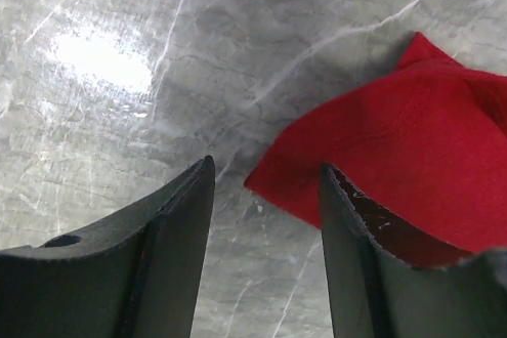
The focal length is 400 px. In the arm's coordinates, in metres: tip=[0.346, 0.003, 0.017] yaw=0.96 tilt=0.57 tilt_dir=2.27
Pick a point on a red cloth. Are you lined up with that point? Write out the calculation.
Red cloth: at (486, 160)
Where the gripper would land: (263, 163)
Offset right in the picture ≈ 0.090 m
Offset up in the picture ≈ -0.001 m
Picture right, in the arm's axes = (cos(yaw), sin(yaw)) = (cos(0.96), sin(0.96)) = (0.574, 0.819)
Picture up, in the arm's axes = (-sin(yaw), cos(yaw)) = (-0.819, 0.574)
Move = offset right · picture right + offset up · picture up = 0.090 · (0.574, 0.819) + (-0.001) · (-0.819, 0.574) = (0.052, 0.073) m
New position = tip + move = (0.346, 0.003) + (0.052, 0.073) = (0.398, 0.076) m
Length of the move = √(0.052² + 0.073²) = 0.090 m
Lined up (within 0.02 m)? 0.090 ≥ 0.02, so no
